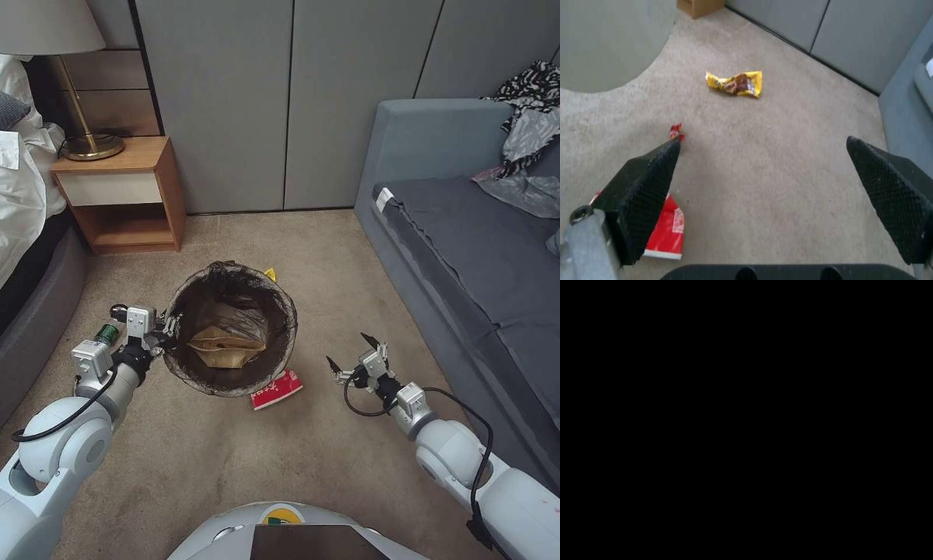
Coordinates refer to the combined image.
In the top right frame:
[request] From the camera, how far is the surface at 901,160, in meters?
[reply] Roughly 0.09 meters from the viewpoint.
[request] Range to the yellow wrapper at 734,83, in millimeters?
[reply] The yellow wrapper at 734,83 sits about 645 millimeters away.
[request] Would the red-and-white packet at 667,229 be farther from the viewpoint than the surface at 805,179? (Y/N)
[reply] N
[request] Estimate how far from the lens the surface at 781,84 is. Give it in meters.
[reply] About 0.80 meters.
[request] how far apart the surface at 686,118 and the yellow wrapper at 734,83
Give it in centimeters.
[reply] Roughly 20 centimeters.
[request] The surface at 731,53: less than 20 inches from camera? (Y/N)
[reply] N
